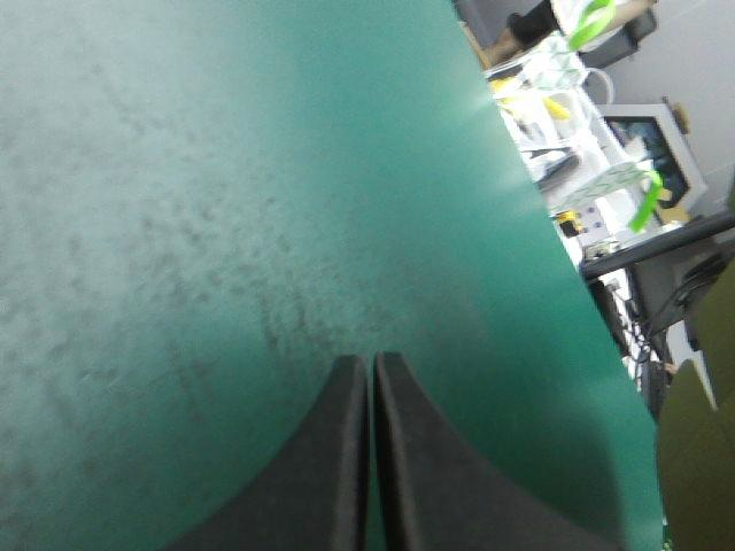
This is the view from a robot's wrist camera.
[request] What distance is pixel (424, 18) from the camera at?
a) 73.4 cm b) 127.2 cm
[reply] a)
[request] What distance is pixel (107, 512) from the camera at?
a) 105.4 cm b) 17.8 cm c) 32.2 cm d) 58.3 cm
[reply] b)
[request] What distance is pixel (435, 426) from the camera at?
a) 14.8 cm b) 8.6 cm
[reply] b)
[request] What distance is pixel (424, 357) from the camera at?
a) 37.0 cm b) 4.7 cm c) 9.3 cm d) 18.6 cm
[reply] a)
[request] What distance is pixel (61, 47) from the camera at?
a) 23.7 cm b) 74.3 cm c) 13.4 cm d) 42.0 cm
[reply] a)
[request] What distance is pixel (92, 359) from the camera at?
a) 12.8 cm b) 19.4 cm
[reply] b)
